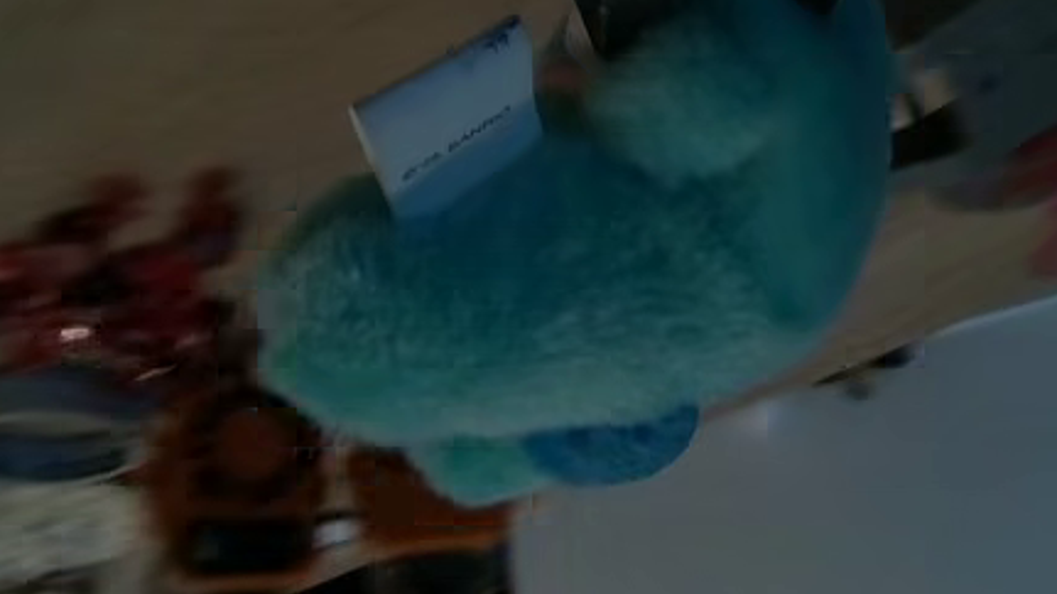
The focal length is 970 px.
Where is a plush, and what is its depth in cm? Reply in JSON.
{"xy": [530, 337], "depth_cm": 9.0}
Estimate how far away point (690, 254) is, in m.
0.089
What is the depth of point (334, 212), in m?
0.098
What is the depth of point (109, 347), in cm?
36.8
